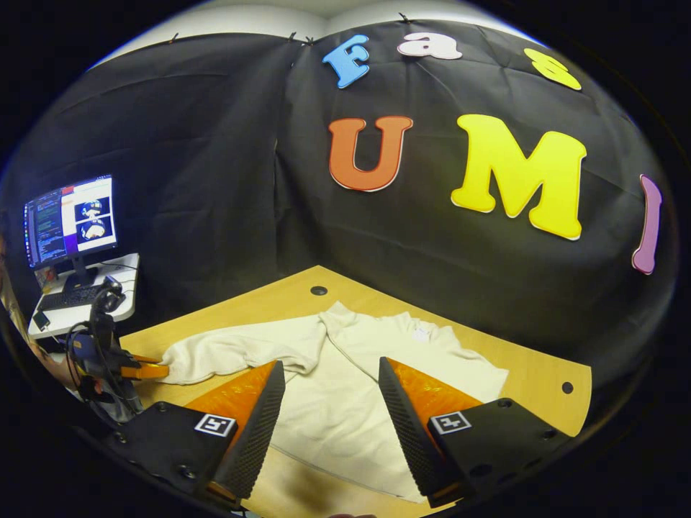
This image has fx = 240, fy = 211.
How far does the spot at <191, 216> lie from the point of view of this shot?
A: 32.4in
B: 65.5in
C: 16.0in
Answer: A: 32.4in
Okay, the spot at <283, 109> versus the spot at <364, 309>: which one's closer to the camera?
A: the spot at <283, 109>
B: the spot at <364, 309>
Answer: B: the spot at <364, 309>
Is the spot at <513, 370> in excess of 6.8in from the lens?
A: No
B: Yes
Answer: B: Yes
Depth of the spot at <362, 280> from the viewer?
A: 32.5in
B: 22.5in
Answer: A: 32.5in
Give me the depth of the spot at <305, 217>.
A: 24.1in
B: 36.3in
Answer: B: 36.3in
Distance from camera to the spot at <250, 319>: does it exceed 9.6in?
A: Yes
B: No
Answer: A: Yes
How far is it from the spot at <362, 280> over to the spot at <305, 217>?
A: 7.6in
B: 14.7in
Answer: B: 14.7in
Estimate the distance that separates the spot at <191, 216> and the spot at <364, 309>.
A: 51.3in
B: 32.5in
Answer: B: 32.5in
